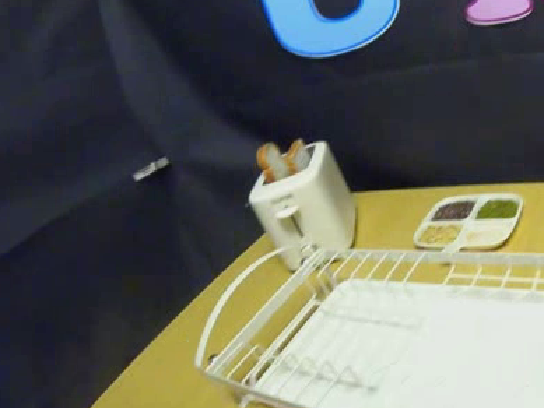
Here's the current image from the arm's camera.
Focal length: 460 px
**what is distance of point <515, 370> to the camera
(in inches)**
13.8 inches.

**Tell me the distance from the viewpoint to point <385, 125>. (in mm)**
873 millimeters.

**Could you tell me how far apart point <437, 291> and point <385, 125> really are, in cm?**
46.4 centimeters.

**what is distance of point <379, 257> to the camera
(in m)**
0.559 meters.

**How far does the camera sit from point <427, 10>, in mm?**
703 millimeters.

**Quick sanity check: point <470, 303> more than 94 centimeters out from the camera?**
No.

